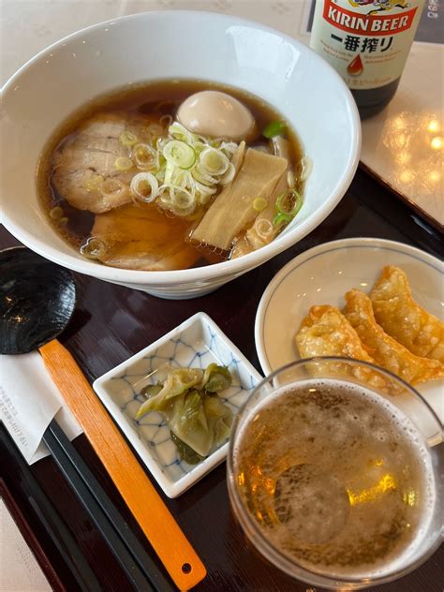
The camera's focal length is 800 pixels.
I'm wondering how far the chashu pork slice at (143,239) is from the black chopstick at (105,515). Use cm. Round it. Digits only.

18

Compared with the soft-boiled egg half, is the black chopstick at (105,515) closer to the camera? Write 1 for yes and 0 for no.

1

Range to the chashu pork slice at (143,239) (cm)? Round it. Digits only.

53

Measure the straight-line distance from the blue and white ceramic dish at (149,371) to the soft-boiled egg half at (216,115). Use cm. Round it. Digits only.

19

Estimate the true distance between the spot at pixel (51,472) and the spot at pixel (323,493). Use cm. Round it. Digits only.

16

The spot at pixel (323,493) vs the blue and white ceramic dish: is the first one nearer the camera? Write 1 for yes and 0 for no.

1

